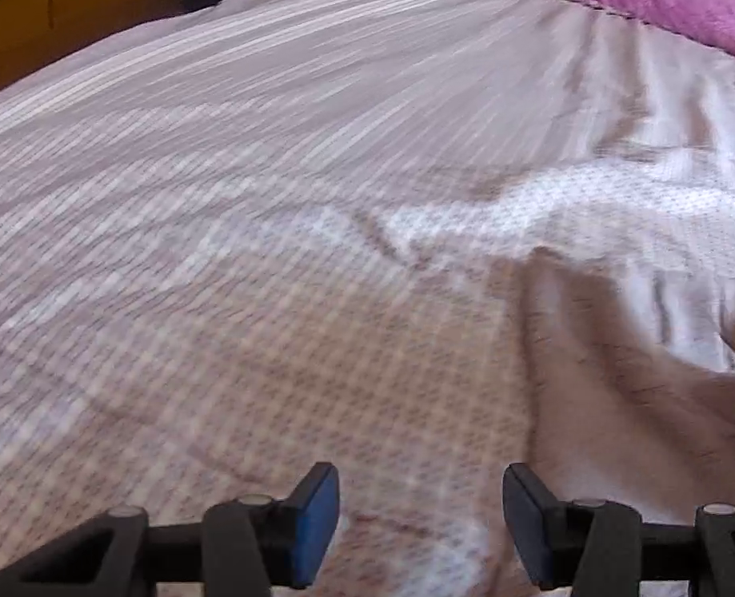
Checking: how far is the bed at (x=171, y=224) from my camera right now (cm)?
approx. 33.7 centimetres
Does the partly lifted mauve knit garment at (x=692, y=413) lie farther from the camera than point (x=583, y=28)? (Y/N)
N
Between point (x=391, y=362) and point (x=468, y=474), which is at greater depth?
point (x=391, y=362)
Which has the lower depth value, point (x=661, y=500) or point (x=37, y=271)?
point (x=661, y=500)
Depth to point (x=237, y=151), please. Give it in cm.
approx. 41.3 centimetres
Distance, the bed at (x=171, y=224) to the partly lifted mauve knit garment at (x=692, y=413) (cm)?
approx. 30.1 centimetres
Point (x=49, y=121) is how far from the camera (cm)?
approx. 42.1 centimetres
